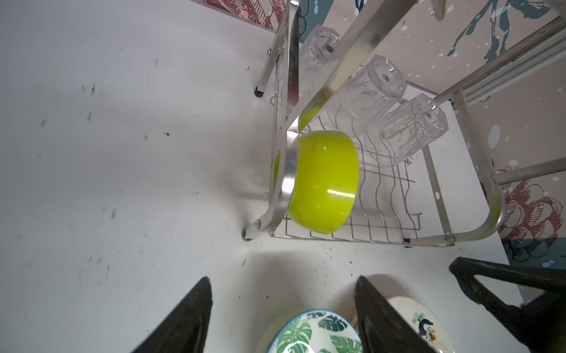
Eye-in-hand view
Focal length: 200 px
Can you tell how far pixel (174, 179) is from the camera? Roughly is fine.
258 mm
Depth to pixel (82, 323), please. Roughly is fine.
189 mm
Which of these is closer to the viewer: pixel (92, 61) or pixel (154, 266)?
Pixel (154, 266)
